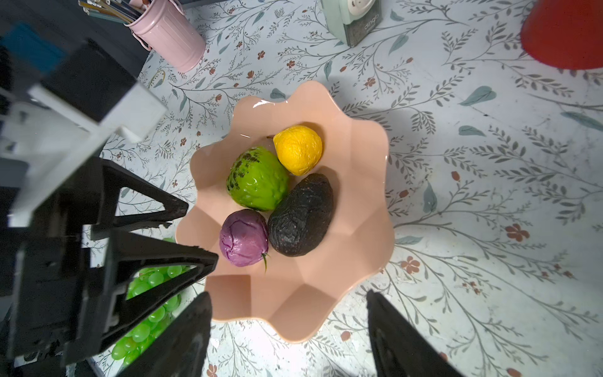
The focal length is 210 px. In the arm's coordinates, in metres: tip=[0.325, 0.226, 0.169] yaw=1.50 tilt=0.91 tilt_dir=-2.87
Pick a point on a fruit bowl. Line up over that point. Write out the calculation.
Fruit bowl: at (290, 295)
Spot straight below the gripper: (337, 287)
Offset right in the picture ≈ -0.051 m
Offset up in the picture ≈ -0.008 m
Picture right, in the arm's axes = (cos(yaw), sin(yaw)) = (cos(1.50), sin(1.50)) = (0.071, 0.997)
Picture up, in the arm's axes = (-sin(yaw), cos(yaw)) = (-0.997, 0.071)
Move = offset right * picture right + offset up * picture up = -0.051 * (0.071, 0.997) + (-0.008) * (-0.997, 0.071) = (0.004, -0.051) m
New position = tip + move = (0.325, 0.226) + (0.004, -0.051) = (0.329, 0.175) m
Length of the move = sqrt(0.004^2 + (-0.051)^2) = 0.051 m
Lined up already (within 0.02 m)? 0.051 >= 0.02, so no
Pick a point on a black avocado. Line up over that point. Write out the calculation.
Black avocado: at (302, 215)
Spot straight below the gripper: (337, 287)
Offset right in the picture ≈ -0.026 m
Offset up in the picture ≈ 0.061 m
Picture right, in the arm's axes = (cos(yaw), sin(yaw)) = (cos(1.50), sin(1.50)) = (0.071, 0.997)
Picture up, in the arm's axes = (-sin(yaw), cos(yaw)) = (-0.997, 0.071)
Move = offset right * picture right + offset up * picture up = -0.026 * (0.071, 0.997) + 0.061 * (-0.997, 0.071) = (-0.063, -0.022) m
New position = tip + move = (0.325, 0.226) + (-0.063, -0.022) = (0.262, 0.204) m
Length of the move = sqrt((-0.063)^2 + (-0.022)^2) = 0.067 m
Lined up already (within 0.02 m)? 0.067 >= 0.02, so no
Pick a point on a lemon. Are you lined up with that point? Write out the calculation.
Lemon: at (298, 143)
Spot straight below the gripper: (337, 287)
Offset right in the picture ≈ -0.027 m
Offset up in the picture ≈ 0.133 m
Picture right, in the arm's axes = (cos(yaw), sin(yaw)) = (cos(1.50), sin(1.50)) = (0.071, 0.997)
Picture up, in the arm's axes = (-sin(yaw), cos(yaw)) = (-0.997, 0.071)
Move = offset right * picture right + offset up * picture up = -0.027 * (0.071, 0.997) + 0.133 * (-0.997, 0.071) = (-0.135, -0.017) m
New position = tip + move = (0.325, 0.226) + (-0.135, -0.017) = (0.190, 0.209) m
Length of the move = sqrt((-0.135)^2 + (-0.017)^2) = 0.136 m
Lined up (within 0.02 m)? 0.136 >= 0.02, so no
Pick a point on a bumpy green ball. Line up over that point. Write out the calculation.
Bumpy green ball: at (258, 178)
Spot straight below the gripper: (337, 287)
Offset right in the picture ≈ -0.069 m
Offset up in the picture ≈ 0.099 m
Picture right, in the arm's axes = (cos(yaw), sin(yaw)) = (cos(1.50), sin(1.50)) = (0.071, 0.997)
Picture up, in the arm's axes = (-sin(yaw), cos(yaw)) = (-0.997, 0.071)
Move = offset right * picture right + offset up * picture up = -0.069 * (0.071, 0.997) + 0.099 * (-0.997, 0.071) = (-0.104, -0.062) m
New position = tip + move = (0.325, 0.226) + (-0.104, -0.062) = (0.221, 0.164) m
Length of the move = sqrt((-0.104)^2 + (-0.062)^2) = 0.121 m
Lined up already (within 0.02 m)? 0.121 >= 0.02, so no
